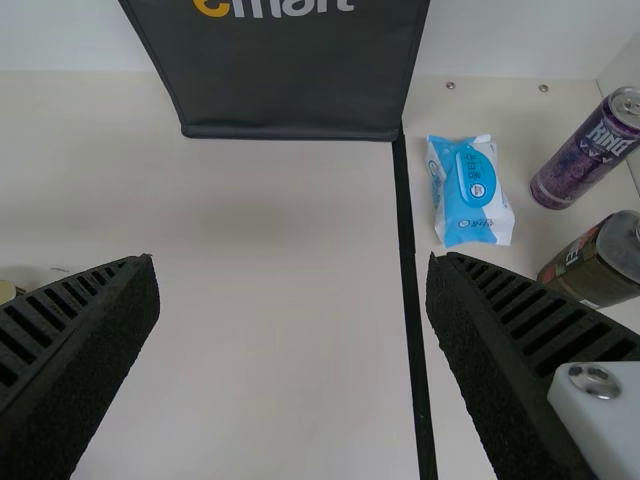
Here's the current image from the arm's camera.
(1) How wide must the gripper open to fit around the wipes pack near (474,212)?
Solution: ~7.5 cm
